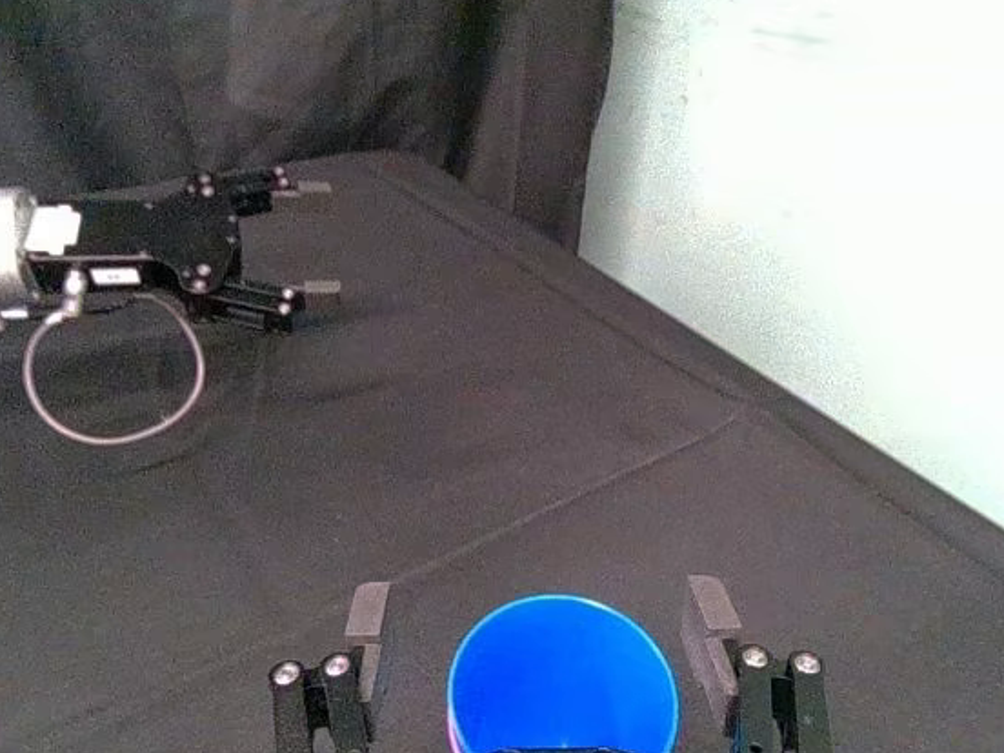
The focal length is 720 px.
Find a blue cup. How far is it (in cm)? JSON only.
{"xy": [555, 672], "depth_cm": 24.0}
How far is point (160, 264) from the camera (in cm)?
35.0
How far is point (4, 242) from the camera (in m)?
0.329
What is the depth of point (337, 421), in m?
0.436
